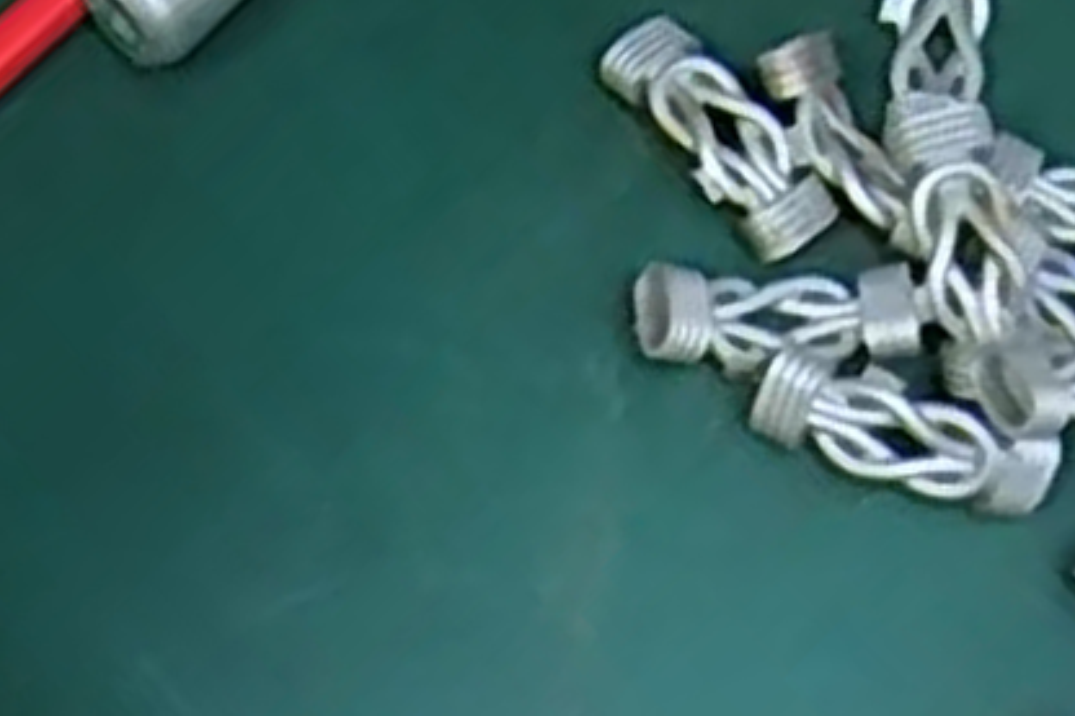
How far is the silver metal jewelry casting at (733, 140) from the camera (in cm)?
32.6
